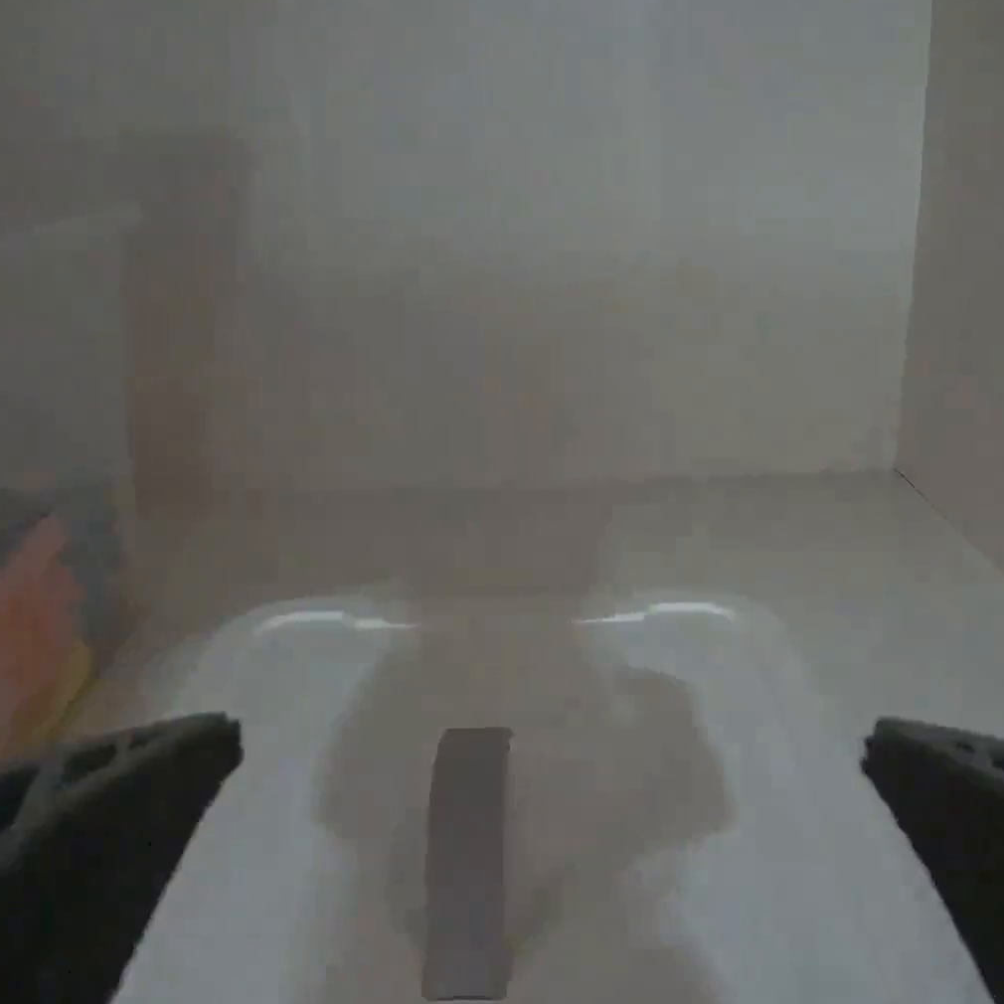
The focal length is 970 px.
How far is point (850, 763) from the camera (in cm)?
38.7
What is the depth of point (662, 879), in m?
0.329
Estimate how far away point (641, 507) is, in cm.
68.3
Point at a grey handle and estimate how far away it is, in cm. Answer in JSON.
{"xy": [462, 861], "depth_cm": 30.3}
